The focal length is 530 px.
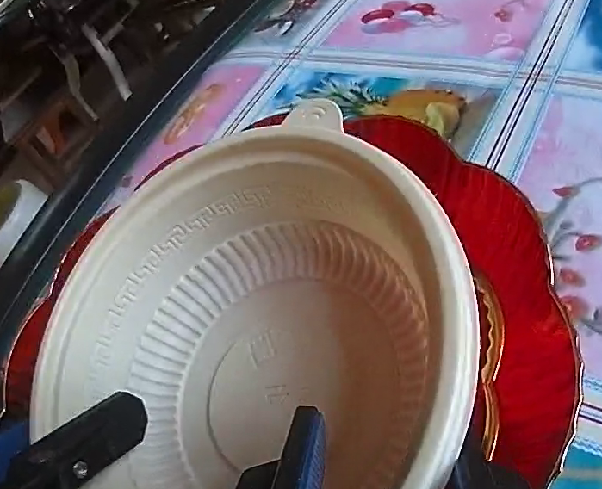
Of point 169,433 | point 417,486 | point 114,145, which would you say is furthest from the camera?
point 114,145

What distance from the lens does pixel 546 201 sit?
18.1cm

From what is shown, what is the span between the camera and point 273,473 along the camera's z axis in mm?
94

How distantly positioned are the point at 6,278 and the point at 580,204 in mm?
340

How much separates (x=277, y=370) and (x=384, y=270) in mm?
50

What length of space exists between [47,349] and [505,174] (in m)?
0.180

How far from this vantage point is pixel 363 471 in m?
0.137

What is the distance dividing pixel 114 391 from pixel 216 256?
0.058m

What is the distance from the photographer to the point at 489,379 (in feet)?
0.356

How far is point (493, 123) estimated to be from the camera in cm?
21.5

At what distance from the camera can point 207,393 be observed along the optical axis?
0.575ft

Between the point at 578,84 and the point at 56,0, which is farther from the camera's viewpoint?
the point at 56,0

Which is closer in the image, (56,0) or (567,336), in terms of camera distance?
(567,336)

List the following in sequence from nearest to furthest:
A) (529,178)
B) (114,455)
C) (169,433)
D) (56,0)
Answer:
(114,455)
(169,433)
(529,178)
(56,0)

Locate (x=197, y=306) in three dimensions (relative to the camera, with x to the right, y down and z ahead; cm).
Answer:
(-3.6, 2.1, 18.1)

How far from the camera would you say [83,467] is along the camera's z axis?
0.436 feet

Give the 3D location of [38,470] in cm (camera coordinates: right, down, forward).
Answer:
(-7.0, 5.6, 11.7)

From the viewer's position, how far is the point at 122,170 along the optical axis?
0.322 m

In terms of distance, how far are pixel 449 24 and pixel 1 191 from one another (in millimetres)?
1577

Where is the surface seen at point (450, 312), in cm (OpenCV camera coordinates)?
(3.1, 1.4, 10.5)

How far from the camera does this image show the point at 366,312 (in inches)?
6.07

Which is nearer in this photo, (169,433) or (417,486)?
(417,486)

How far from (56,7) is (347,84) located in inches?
57.24
